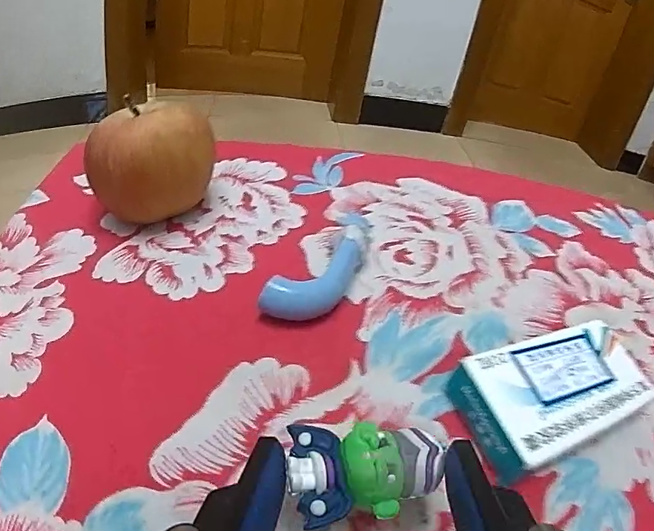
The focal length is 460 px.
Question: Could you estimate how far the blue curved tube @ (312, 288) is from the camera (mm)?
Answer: 189 mm

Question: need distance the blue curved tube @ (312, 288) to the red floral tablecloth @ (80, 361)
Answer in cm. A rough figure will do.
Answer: 10 cm

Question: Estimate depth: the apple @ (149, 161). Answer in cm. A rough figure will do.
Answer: 20 cm

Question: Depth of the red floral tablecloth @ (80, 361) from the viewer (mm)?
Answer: 165 mm

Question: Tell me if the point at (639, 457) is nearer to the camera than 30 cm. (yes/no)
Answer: yes

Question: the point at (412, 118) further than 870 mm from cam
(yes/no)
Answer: yes

